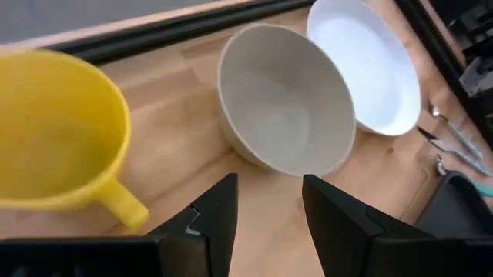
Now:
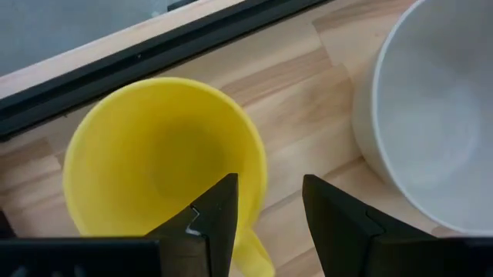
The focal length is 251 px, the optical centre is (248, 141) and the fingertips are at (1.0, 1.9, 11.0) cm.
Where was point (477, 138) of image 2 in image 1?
[309, 127]
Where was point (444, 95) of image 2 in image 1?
[281, 101]
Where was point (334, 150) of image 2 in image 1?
[207, 146]
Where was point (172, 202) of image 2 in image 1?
[49, 197]
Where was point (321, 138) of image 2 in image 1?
[195, 137]
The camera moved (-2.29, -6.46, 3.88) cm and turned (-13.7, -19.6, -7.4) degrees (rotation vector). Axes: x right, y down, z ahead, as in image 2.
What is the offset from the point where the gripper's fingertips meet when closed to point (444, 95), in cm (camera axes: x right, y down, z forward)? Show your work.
Same point in image 1: (281, 101)
Lens distortion: small
Without the rotation = (281, 101) rotated by (13.7, 19.6, 7.4) degrees = (394, 38)
Parallax in y = 38 - 95 = -57 px
Pixels from centre = 38 - 141 = -103 px
Depth = (focal length · move down - pixels from centre · move ahead) / parallax = (251 · (-6.46) - (-103) · 3.88) / (-57) = (-1621.46 - (-399.64)) / (-57) = -1221.82 / (-57) = 21.4 cm
Right of the camera ≈ 16.9 cm
Down from the camera ≈ -4.0 cm
From the fingertips = (right, down, depth) - fingertips = (16.9, -4.0, 21.4) - (1.0, 1.9, 11.0) = (15.9, -5.9, 10.4) cm
If I closed now, would that point be between the fingertips? no
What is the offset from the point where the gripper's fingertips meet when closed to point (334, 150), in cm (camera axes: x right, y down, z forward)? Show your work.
Same point in image 1: (207, 146)
Lens distortion: small
Without the rotation = (207, 146) rotated by (13.7, 19.6, 7.4) degrees = (298, 85)
Parallax in y = 85 - 150 = -65 px
Pixels from centre = 85 - 141 = -56 px
Depth = (focal length · move down - pixels from centre · move ahead) / parallax = (251 · (-6.46) - (-56) · 3.88) / (-65) = (-1621.46 - (-217.28)) / (-65) = -1404.18 / (-65) = 21.6 cm
Right of the camera = (x - centre x) · depth / focal length = (334 - 248) · 21.6 / 251 = 7.4 cm
Down from the camera = (y - centre y) · depth / focal length = (150 - 141) · 21.6 / 251 = 0.8 cm
From the fingertips = (right, down, depth) - fingertips = (7.4, 0.8, 21.6) - (1.0, 1.9, 11.0) = (6.4, -1.1, 10.6) cm
If I closed now, would that point be between the fingertips? no
